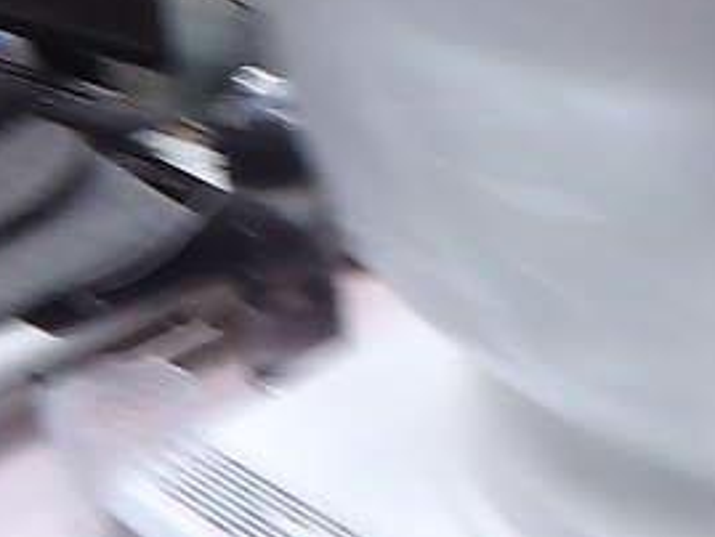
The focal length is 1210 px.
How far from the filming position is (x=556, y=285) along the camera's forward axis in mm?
239

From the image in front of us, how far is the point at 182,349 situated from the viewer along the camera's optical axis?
846 millimetres

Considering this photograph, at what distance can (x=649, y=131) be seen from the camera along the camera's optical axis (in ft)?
0.700

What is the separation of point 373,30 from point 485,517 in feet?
0.480

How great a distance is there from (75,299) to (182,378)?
8.9 cm

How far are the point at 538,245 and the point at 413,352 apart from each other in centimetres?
18.7

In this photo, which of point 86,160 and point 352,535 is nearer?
point 352,535

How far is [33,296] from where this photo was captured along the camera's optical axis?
80.6cm

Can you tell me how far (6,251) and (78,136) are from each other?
0.136 meters

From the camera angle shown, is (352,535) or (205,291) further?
(205,291)

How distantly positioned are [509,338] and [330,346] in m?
0.554

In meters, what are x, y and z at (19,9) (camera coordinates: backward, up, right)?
(-1.136, 0.237, -0.308)

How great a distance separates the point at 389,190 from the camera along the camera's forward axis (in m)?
0.271

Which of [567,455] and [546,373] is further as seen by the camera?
[567,455]

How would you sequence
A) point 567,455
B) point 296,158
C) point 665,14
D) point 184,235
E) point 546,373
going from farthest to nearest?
1. point 184,235
2. point 296,158
3. point 567,455
4. point 546,373
5. point 665,14

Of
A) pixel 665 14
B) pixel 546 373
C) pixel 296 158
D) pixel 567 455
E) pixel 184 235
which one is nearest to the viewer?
pixel 665 14

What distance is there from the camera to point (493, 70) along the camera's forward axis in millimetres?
229

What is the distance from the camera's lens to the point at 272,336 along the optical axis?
798 millimetres

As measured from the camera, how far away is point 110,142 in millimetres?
1033

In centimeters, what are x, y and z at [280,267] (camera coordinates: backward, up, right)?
(-77.5, 0.1, -4.9)

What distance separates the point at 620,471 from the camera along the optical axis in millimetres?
309

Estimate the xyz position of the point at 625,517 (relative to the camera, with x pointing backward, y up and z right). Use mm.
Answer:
(-301, -63, 68)

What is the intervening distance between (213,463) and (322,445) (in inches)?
1.33
